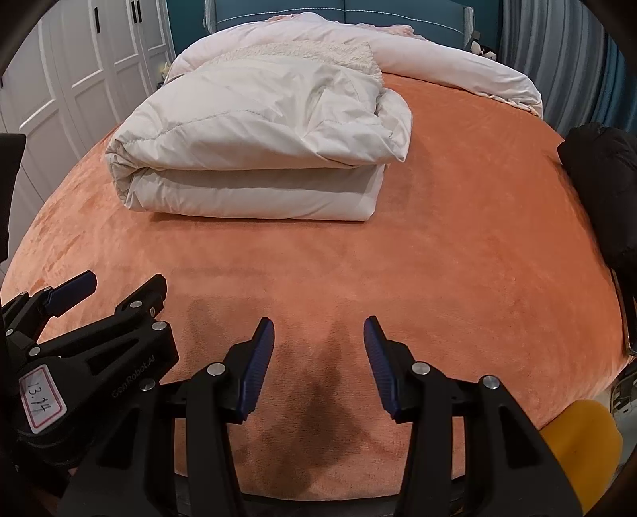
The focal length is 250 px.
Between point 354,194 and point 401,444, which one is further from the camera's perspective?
point 354,194

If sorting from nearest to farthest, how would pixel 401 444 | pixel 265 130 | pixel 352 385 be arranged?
1. pixel 401 444
2. pixel 352 385
3. pixel 265 130

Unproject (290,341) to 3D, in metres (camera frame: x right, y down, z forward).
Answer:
(-0.020, 0.061, 0.172)

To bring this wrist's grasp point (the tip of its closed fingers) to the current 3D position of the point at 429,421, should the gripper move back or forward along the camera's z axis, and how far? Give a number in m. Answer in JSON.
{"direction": "back", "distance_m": 0.077}

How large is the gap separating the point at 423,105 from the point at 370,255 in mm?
447

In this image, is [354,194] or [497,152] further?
[497,152]

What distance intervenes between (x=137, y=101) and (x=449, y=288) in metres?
1.960

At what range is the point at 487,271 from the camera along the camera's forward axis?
0.602 ft

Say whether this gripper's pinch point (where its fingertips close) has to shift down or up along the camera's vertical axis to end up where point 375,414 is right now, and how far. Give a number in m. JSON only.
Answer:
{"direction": "down", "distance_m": 0.065}

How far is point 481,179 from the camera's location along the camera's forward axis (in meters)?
0.262

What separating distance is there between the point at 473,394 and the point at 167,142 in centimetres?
26.5

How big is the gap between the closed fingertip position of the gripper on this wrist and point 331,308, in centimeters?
5.8

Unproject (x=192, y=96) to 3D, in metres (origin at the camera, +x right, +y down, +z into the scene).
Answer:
(-0.119, -0.154, 0.174)

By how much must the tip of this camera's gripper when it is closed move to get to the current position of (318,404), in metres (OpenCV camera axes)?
(-0.001, 0.060, 0.012)

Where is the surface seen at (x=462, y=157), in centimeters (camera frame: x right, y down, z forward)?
(21.3, -14.9, 29.5)

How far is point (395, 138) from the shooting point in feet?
0.660

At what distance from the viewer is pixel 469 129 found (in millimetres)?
375

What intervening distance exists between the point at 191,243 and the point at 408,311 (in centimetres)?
21.4

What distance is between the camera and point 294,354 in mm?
165

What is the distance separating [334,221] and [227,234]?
0.357 feet

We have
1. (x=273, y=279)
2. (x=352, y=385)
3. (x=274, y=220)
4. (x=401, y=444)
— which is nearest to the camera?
(x=401, y=444)

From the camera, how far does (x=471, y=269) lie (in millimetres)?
188

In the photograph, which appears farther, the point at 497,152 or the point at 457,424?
the point at 497,152

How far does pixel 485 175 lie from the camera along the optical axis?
0.268 meters

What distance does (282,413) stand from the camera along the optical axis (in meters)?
0.138

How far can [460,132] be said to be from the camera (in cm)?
35.9

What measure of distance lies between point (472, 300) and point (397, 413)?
0.489 ft
